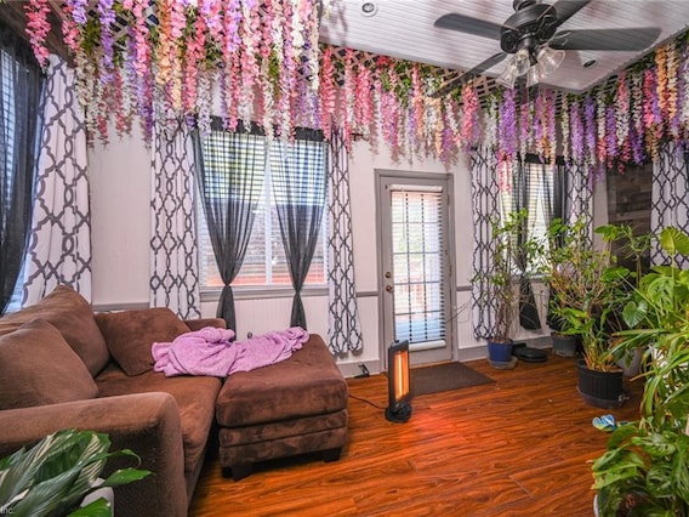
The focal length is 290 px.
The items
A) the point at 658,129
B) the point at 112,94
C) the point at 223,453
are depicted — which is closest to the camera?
the point at 223,453

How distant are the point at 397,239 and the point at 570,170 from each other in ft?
8.52

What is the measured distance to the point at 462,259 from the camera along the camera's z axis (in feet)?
11.2

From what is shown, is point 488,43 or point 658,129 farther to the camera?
point 658,129

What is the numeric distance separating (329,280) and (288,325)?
62cm

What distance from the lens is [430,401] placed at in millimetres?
2441

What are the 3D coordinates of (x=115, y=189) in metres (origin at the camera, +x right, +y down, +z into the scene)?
(-2.00, -0.60, 2.65)

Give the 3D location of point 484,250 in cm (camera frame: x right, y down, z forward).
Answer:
(170, -9, 336)

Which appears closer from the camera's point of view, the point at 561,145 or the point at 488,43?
the point at 488,43

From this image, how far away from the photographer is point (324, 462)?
175 cm

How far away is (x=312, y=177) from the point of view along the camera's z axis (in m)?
2.97

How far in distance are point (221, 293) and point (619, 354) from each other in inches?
117

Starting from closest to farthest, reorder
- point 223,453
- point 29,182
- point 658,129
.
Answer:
point 223,453
point 29,182
point 658,129

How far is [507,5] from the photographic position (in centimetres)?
191

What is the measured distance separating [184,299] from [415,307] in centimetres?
237

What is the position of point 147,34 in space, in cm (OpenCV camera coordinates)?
(-137, -157, 210)

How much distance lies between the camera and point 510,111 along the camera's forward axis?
307 cm

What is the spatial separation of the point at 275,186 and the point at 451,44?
6.48ft

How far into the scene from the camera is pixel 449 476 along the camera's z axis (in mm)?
1588

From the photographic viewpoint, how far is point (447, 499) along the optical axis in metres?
1.44

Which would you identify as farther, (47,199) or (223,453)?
(47,199)

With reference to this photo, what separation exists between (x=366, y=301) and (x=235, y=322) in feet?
4.40

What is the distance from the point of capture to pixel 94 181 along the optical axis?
2608 mm
